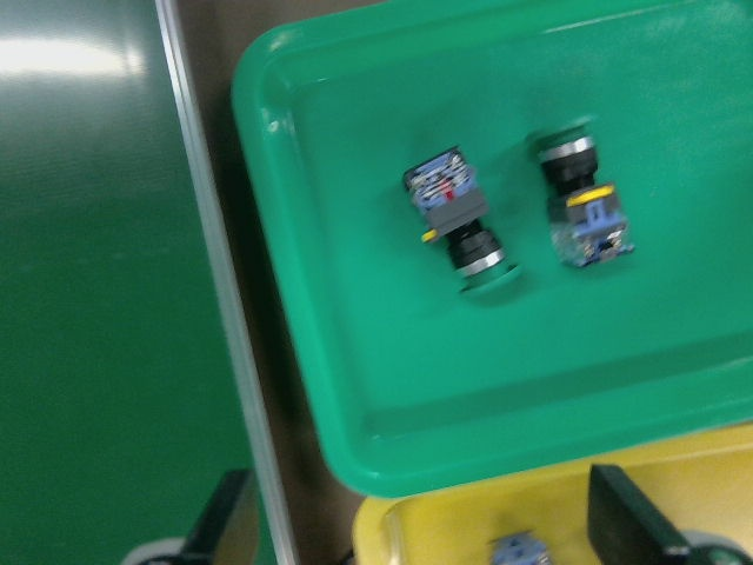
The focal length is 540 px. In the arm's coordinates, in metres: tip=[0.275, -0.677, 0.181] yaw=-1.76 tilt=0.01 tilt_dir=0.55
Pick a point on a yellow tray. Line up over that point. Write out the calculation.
Yellow tray: pixel (471, 530)
Spot straight below the gripper: (401, 355)
Offset right in the image ≈ 0.042 m
Offset up in the image ≈ -0.114 m
Image right, in the arm's axes = (cos(yaw), sin(yaw)) = (cos(-1.76), sin(-1.76)) = (-0.188, -0.982)
Image up, in the arm's axes = (-sin(yaw), cos(yaw)) = (0.982, -0.188)
Move = offset right · image right + offset up · image up = 0.042 · (-0.188, -0.982) + (-0.114) · (0.982, -0.188) = (-0.120, -0.020) m
New position = tip + move = (0.275, -0.677) + (-0.120, -0.020) = (0.155, -0.697) m
Distance to move = √((-0.120)² + (-0.020)²) = 0.122 m
Lined up to begin with (within 0.02 m)? 0.122 ≥ 0.02, so no
